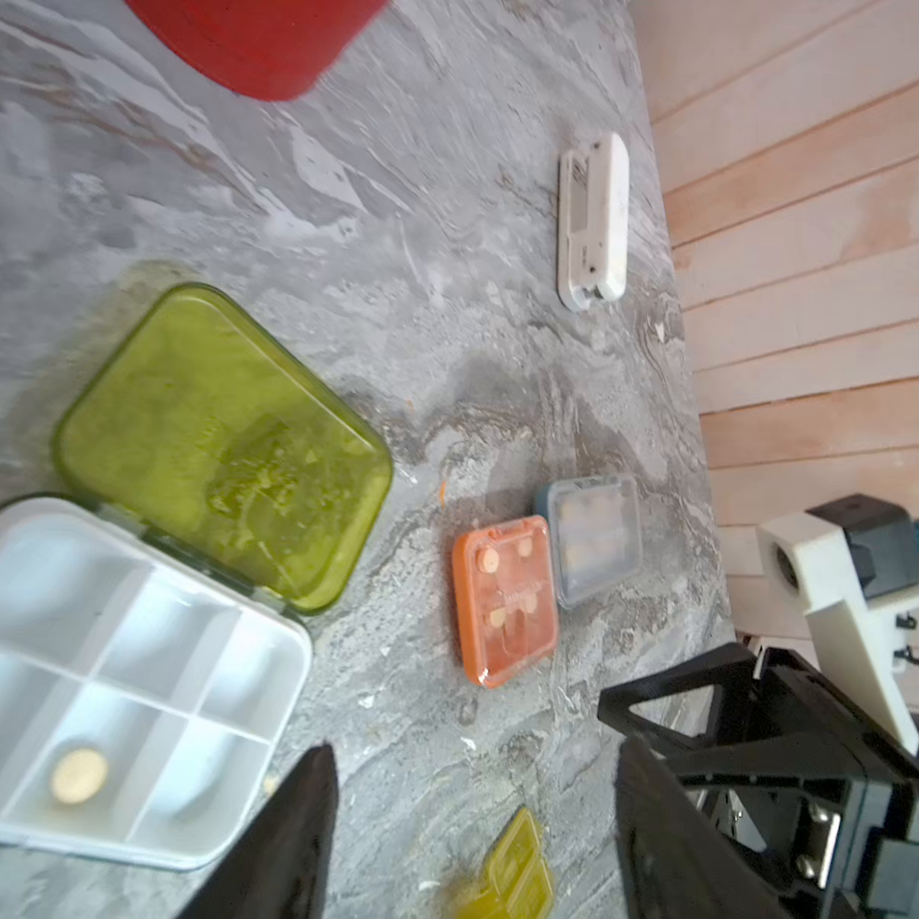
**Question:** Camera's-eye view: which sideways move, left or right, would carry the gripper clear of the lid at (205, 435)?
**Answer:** right

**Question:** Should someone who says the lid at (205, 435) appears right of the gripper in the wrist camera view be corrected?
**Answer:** yes

